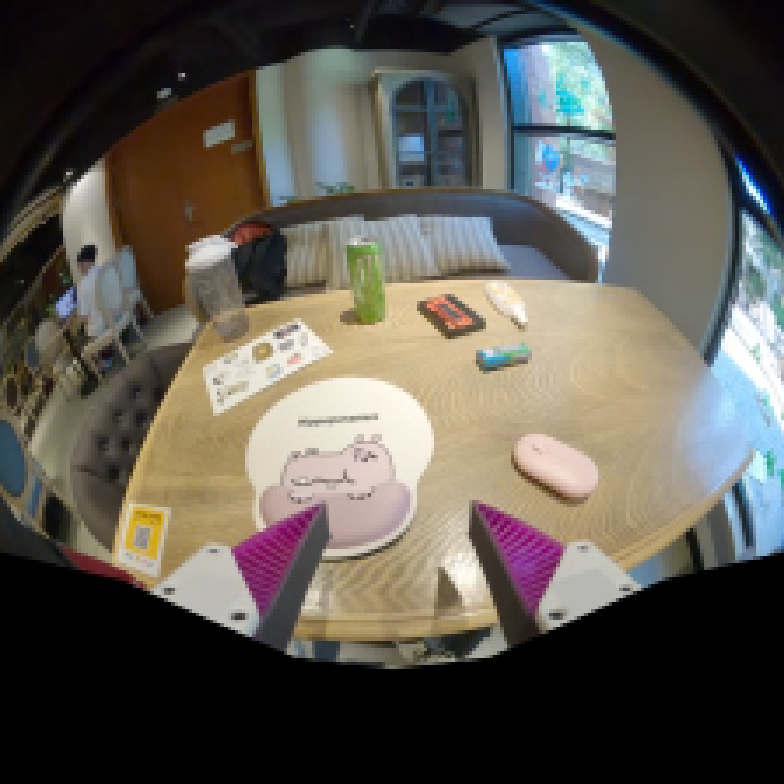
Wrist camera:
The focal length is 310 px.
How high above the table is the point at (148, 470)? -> 0 mm
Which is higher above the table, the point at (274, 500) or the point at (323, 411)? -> The point at (274, 500)
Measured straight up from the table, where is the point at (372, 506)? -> 17 mm
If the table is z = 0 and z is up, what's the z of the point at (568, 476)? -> 20 mm
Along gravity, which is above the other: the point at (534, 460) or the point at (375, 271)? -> The point at (375, 271)
